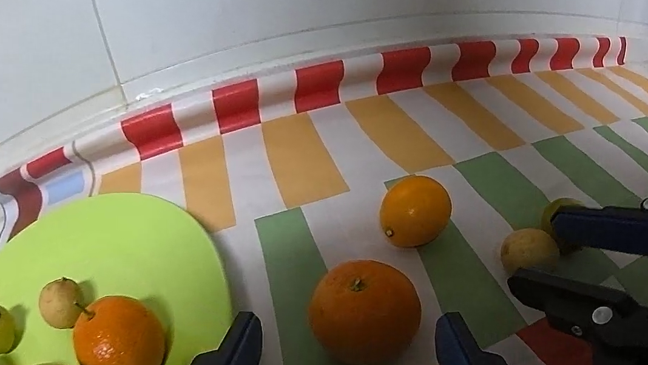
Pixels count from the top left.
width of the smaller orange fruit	3.7 cm.
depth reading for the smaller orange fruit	17.0 cm.
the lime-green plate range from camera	18.2 cm.
